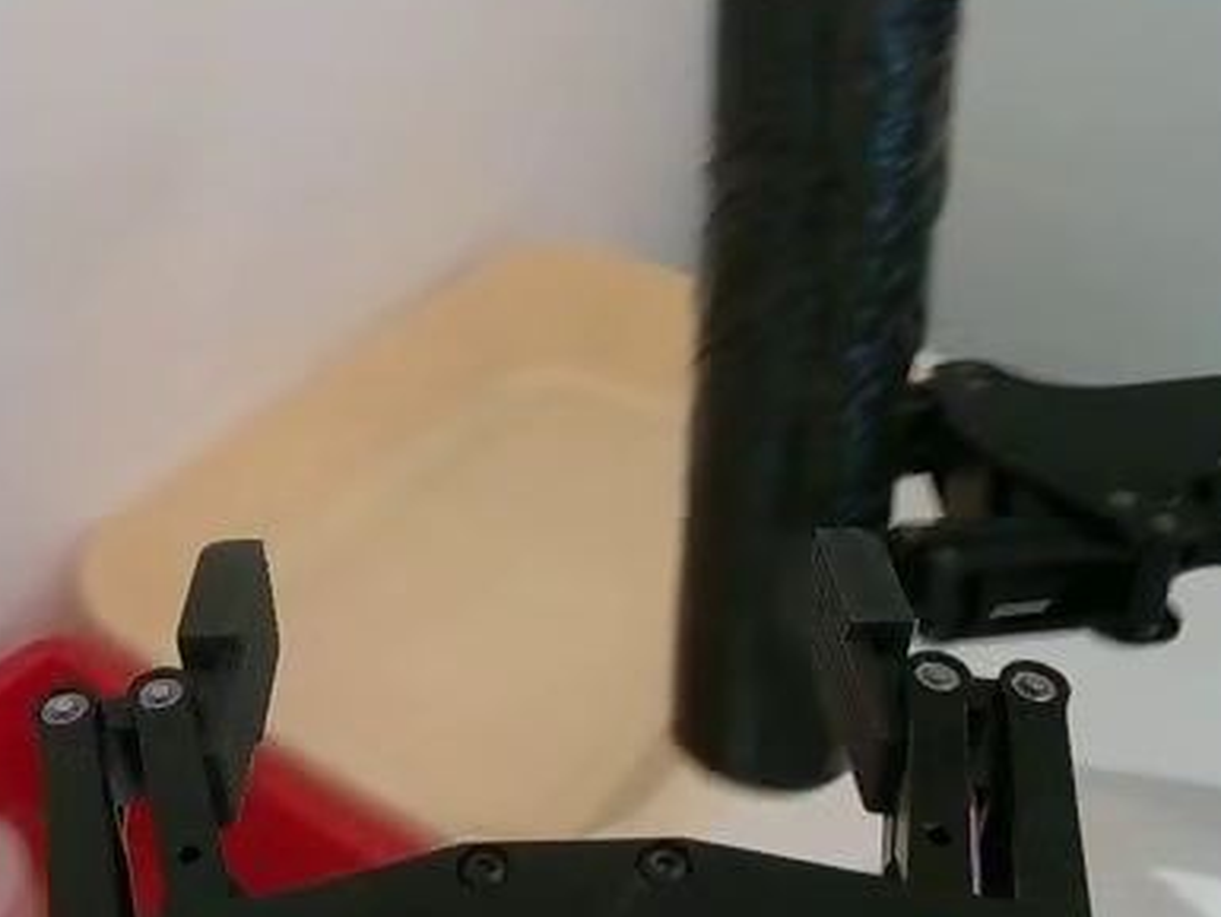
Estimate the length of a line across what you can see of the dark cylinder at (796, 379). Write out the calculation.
Actual span ≈ 4.2 cm
Edge pixels: (700, 372), (905, 387)
Span in pixels = sqrt((905 - 700)^2 + (387 - 372)^2) = 206 px
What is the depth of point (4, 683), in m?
0.456
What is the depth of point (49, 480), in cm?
47.7
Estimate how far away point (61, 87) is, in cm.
42.3
